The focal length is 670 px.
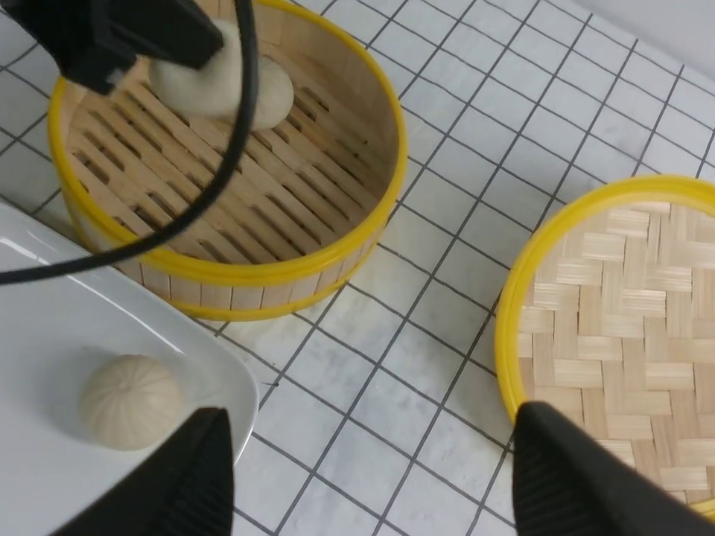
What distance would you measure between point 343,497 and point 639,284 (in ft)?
0.77

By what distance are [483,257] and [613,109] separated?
201 mm

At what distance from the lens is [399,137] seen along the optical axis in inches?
17.52

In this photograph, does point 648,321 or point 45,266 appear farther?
point 648,321

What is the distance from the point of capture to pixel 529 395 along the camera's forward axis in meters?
0.43

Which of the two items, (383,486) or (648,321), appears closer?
(383,486)

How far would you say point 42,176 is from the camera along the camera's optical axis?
450 mm

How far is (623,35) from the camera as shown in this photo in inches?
24.54

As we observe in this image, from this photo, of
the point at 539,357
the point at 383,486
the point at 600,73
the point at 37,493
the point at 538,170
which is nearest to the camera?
the point at 37,493

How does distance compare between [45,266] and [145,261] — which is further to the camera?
[45,266]

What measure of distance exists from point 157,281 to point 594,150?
1.189ft

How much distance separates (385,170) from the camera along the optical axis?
45.9 cm

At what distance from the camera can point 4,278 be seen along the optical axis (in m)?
0.40

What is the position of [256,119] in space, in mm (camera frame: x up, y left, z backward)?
(99, 67, -450)

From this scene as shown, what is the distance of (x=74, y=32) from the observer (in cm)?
23.8

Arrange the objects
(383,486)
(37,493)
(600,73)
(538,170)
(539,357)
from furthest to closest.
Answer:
(600,73)
(538,170)
(539,357)
(383,486)
(37,493)

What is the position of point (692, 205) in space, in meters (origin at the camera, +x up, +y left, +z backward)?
(0.041, -0.218, -0.448)

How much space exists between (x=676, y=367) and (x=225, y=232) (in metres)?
0.30

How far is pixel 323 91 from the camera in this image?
0.50 metres

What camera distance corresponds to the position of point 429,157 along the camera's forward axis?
518 millimetres

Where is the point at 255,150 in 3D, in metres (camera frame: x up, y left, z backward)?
(0.080, 0.070, -0.460)

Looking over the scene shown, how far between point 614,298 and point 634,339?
0.03 m

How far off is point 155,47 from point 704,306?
1.206ft
